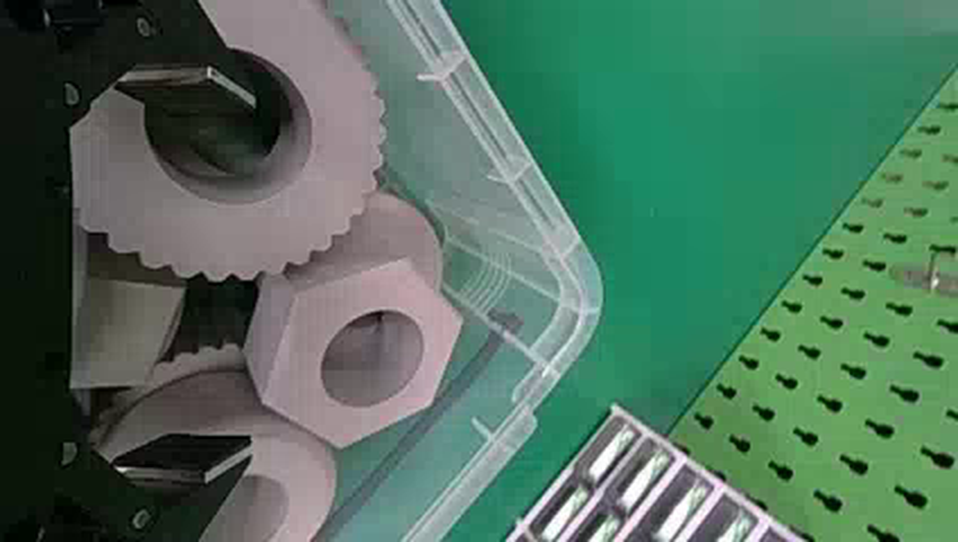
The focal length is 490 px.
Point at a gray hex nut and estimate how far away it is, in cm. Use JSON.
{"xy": [346, 391], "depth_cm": 23.6}
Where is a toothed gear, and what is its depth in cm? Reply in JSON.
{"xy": [197, 231], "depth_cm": 16.2}
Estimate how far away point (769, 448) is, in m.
0.574
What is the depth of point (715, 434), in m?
0.613
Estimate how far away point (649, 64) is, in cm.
39.8
